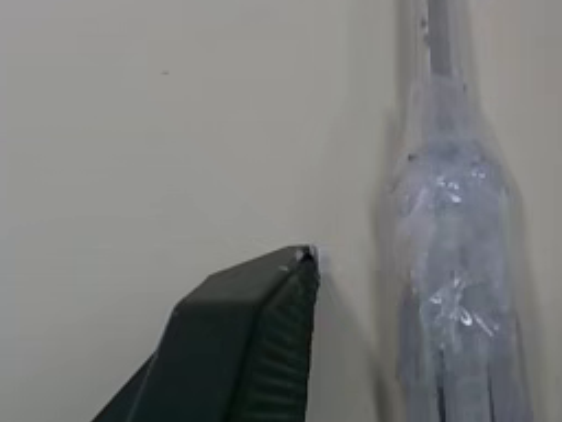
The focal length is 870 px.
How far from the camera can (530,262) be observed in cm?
10.2

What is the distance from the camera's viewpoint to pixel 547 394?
3.66 inches

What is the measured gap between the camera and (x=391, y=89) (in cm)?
11.9

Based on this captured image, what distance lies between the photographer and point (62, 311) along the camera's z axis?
0.353ft

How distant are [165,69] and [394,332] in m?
0.05

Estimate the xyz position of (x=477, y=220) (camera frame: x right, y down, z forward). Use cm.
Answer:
(2.3, 0.1, 9.9)

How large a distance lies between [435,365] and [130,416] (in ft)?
0.11

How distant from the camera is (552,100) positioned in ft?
0.37

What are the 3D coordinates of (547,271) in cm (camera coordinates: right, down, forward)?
(3.2, 0.7, 10.1)

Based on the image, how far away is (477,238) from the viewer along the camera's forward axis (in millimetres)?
98

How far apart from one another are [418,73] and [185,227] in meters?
0.04

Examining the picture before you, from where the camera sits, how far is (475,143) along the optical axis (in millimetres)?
106

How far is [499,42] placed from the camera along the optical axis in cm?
12.0

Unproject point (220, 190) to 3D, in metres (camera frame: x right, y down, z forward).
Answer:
(-0.007, -0.003, 0.114)

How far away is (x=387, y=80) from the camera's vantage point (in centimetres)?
12.0

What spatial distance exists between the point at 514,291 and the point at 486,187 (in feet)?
0.04
